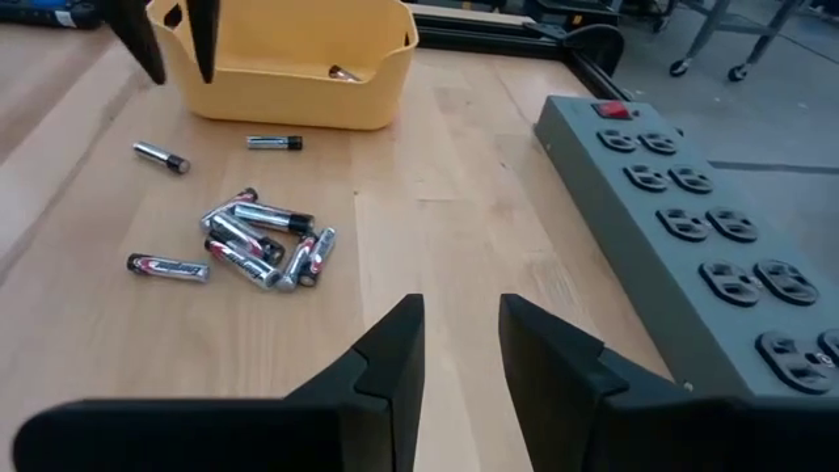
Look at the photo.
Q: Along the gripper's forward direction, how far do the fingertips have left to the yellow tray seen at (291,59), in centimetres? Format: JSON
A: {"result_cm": 36.6}
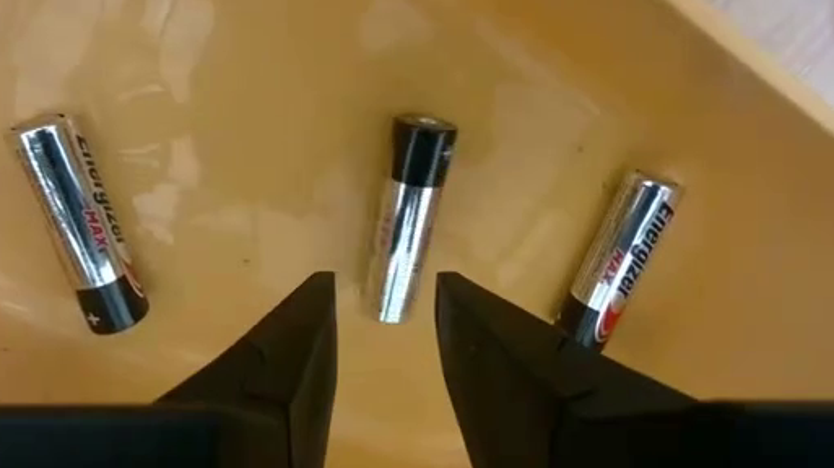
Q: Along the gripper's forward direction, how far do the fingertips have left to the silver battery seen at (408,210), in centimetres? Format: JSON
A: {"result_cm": 2.3}
